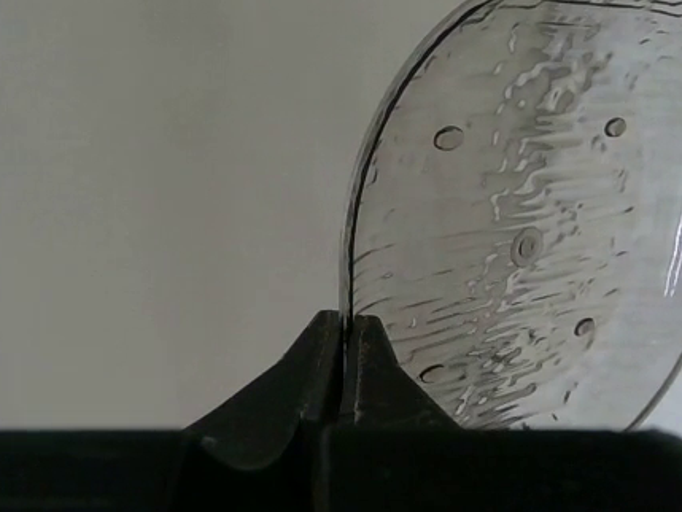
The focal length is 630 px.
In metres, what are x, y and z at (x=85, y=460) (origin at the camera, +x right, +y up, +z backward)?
(-0.014, -0.011, -0.034)

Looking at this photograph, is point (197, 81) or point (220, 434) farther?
point (197, 81)

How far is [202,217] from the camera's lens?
0.525 meters

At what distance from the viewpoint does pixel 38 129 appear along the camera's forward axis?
44.2cm

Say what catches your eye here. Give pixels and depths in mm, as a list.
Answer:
- held grey plate (550,204): 177 mm

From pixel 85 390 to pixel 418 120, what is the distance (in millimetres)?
509

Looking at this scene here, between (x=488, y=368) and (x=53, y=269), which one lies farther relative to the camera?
(x=53, y=269)

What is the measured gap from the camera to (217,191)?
51.9cm

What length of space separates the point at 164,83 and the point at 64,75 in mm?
66

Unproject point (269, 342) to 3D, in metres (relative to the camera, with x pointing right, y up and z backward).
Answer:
(-0.070, -0.086, -0.622)

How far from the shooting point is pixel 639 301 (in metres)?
0.208

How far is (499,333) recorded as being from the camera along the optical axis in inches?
7.28

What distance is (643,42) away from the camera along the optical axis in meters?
0.169

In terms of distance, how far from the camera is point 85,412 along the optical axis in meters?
0.578

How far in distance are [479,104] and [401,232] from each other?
3.7 centimetres

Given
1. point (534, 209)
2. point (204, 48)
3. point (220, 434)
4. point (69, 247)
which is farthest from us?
point (69, 247)

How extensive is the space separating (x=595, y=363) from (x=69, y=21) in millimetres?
388

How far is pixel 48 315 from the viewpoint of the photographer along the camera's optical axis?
1.691ft
